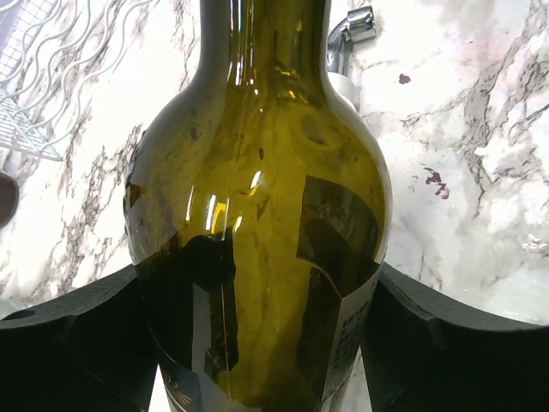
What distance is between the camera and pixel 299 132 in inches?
2.78

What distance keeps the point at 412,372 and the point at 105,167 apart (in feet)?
1.208

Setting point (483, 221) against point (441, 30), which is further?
point (441, 30)

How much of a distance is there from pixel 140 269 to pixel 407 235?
0.622 feet

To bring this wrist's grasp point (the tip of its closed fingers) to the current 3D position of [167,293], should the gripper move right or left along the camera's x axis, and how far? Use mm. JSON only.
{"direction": "left", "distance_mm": 19}

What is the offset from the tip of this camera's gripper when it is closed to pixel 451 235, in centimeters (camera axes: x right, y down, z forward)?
(12.1, -0.2, 7.0)

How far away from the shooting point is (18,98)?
452mm

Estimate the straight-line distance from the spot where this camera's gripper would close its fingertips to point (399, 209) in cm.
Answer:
12.7

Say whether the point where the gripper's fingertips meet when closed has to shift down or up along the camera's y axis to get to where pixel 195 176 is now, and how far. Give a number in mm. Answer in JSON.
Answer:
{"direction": "up", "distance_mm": 26}

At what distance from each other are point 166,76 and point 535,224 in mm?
342

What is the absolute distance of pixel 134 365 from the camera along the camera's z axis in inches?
3.89

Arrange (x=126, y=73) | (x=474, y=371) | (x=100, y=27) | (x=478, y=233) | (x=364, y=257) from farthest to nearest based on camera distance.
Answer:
(x=100, y=27) > (x=126, y=73) > (x=478, y=233) > (x=364, y=257) > (x=474, y=371)

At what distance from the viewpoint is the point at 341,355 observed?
0.300 ft

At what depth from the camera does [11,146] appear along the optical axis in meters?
0.440

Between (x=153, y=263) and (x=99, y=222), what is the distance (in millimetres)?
313

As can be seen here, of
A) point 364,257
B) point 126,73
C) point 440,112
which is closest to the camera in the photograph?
point 364,257

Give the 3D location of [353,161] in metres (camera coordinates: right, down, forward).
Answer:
(0.017, -0.011, 0.076)

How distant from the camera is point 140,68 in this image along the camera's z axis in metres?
0.366

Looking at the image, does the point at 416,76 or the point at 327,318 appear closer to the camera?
the point at 327,318

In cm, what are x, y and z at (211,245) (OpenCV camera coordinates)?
(-1.4, 0.7, 6.9)

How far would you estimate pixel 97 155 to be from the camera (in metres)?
0.369

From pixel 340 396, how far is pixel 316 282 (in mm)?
61

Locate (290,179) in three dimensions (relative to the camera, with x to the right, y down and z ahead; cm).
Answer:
(0.3, -0.6, 6.9)

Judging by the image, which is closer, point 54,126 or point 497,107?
point 497,107

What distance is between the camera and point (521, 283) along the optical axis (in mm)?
200

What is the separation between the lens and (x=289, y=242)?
2.74 inches

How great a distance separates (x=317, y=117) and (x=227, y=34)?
2.5cm
